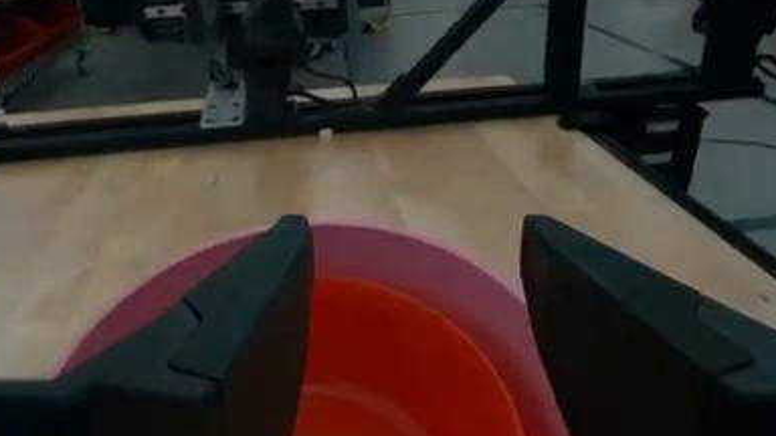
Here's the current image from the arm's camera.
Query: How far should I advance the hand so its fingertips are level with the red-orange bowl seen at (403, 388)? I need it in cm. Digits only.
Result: 10.5
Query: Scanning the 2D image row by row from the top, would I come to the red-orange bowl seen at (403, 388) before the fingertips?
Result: no
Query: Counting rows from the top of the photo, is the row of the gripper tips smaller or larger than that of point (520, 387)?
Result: smaller
